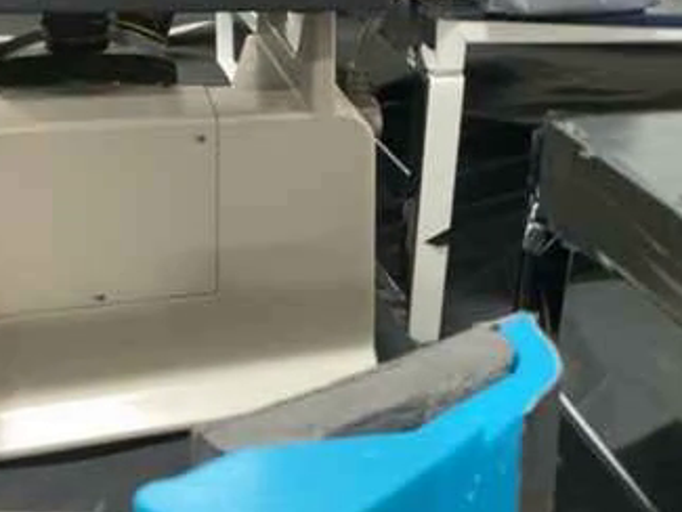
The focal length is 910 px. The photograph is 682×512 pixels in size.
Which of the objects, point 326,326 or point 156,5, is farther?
point 326,326

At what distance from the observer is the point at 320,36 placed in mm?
340

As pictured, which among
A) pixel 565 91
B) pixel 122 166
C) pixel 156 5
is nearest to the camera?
pixel 156 5

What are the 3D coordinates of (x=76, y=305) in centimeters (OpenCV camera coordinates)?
(-9.8, 1.8, 35.6)

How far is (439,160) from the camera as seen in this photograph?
397mm

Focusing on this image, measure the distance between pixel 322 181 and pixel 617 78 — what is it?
560 millimetres

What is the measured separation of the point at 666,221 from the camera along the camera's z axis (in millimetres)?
210

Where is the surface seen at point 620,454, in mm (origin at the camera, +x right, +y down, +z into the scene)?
(113, 80, 366)

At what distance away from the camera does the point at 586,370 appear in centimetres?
41.5

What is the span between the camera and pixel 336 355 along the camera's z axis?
39.7cm

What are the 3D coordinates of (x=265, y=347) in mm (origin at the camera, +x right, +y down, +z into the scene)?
(-31, 38, 386)

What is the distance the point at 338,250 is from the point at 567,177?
0.14 m

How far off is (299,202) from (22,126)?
102mm

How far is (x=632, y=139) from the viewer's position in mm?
249

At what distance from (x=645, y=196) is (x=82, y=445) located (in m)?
0.24

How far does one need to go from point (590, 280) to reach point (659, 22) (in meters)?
0.15

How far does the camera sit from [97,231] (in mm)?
347

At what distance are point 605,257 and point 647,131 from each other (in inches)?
1.75

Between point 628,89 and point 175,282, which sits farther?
point 628,89

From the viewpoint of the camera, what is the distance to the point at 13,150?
1.077 feet

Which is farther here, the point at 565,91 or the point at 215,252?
the point at 565,91

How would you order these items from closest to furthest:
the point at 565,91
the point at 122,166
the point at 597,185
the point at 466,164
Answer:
1. the point at 597,185
2. the point at 122,166
3. the point at 466,164
4. the point at 565,91

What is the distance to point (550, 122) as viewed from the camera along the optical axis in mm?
261
